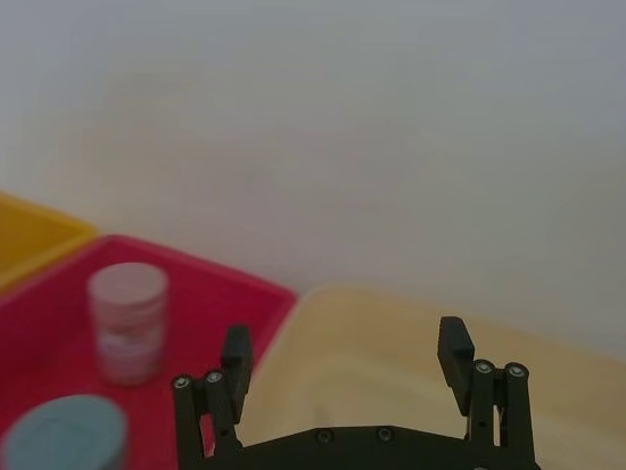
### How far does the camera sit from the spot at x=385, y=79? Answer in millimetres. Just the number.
357

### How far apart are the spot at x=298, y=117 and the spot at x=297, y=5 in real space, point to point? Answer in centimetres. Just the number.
8.7

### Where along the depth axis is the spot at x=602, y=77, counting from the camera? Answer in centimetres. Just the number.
31.8

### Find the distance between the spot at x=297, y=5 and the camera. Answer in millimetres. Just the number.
349

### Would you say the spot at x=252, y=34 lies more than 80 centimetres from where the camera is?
No.

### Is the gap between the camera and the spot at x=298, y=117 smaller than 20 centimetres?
No.

